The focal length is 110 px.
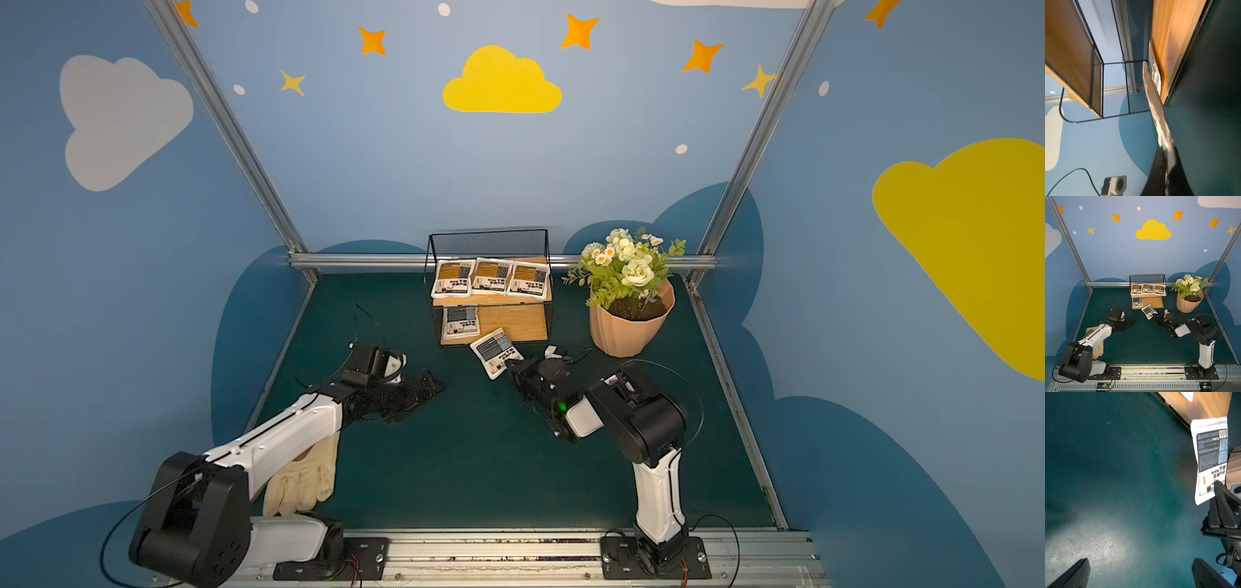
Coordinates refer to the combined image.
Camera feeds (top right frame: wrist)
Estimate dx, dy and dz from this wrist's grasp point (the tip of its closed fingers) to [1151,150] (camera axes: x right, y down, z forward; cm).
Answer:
(4.4, 24.8, 58.7)

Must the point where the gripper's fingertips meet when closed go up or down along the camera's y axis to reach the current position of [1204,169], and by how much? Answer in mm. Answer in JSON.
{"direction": "down", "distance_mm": 40}

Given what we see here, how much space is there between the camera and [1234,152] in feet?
0.277

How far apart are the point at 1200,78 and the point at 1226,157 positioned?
0.080 m

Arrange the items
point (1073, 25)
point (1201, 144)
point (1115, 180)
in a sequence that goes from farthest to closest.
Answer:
point (1115, 180)
point (1073, 25)
point (1201, 144)

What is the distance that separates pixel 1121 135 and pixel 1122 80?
320 mm

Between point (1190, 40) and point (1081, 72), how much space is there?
189 mm

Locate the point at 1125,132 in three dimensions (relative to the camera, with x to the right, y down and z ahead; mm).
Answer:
(-97, 201, 723)

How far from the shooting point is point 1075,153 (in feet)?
2.251

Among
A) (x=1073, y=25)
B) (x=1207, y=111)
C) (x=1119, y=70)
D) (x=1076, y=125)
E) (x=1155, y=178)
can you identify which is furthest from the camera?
(x=1076, y=125)

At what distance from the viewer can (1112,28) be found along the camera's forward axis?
1.354 ft

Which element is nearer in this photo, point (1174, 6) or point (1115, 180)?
point (1174, 6)

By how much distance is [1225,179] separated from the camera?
99mm

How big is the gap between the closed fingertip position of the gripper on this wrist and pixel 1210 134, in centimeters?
6.2

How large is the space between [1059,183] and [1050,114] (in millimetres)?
351

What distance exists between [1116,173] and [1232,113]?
0.717 metres

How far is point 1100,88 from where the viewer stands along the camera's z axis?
0.991ft

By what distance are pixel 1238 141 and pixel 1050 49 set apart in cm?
21.0

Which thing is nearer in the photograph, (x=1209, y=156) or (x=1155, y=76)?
(x=1209, y=156)

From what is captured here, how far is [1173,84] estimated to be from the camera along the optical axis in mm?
200

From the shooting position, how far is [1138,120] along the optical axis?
2.449 ft

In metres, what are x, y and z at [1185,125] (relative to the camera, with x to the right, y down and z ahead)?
(0.072, 0.042, 0.175)

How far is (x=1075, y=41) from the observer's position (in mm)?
210

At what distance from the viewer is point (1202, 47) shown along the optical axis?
106 mm

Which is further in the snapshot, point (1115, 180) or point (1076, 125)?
point (1076, 125)

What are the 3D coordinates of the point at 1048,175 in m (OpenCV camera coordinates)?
(-0.465, 0.364, 0.655)

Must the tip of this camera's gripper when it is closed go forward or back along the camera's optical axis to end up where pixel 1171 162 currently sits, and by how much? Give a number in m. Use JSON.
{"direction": "back", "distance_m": 0.023}
